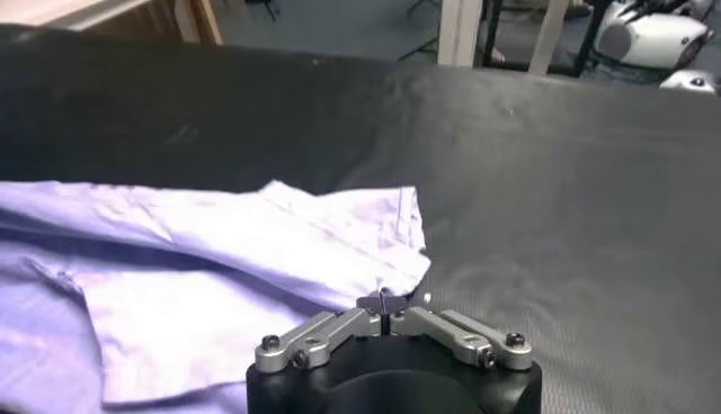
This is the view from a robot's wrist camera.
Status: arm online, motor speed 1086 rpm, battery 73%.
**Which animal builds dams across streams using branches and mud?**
The beaver

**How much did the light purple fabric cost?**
I can't tell the price of the fabric from a photo.

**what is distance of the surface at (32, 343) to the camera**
Somewhere near 24.8 centimeters.

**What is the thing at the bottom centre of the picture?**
A robotic gripper

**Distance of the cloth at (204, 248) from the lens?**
I'd say 27.1 centimeters.

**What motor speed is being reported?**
The reported motor speed is 1086 rpm.

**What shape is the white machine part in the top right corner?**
Rounded

